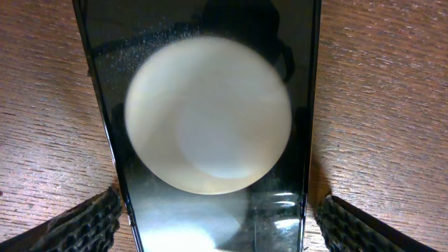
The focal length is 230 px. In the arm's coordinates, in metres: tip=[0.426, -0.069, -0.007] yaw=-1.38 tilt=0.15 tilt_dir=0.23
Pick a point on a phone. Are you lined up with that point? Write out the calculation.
Phone: at (249, 220)
Going straight down, the gripper lands at: (222, 205)
Offset right in the image: about 0.012 m
Offset up in the image: about -0.007 m
Image right, in the arm's axes = (cos(yaw), sin(yaw)) = (cos(-1.38), sin(-1.38)) = (0.190, -0.982)
Image up, in the arm's axes = (-sin(yaw), cos(yaw)) = (0.982, 0.190)
Move = offset right * image right + offset up * image up = 0.012 * (0.190, -0.982) + (-0.007) * (0.982, 0.190) = (-0.005, -0.013) m
Goal = tip + move = (0.426, -0.069) + (-0.005, -0.013) = (0.421, -0.082) m
Length of the move = sqrt((-0.005)^2 + (-0.013)^2) = 0.014 m
Lined up (within 0.02 m)? 0.014 < 0.02, so yes
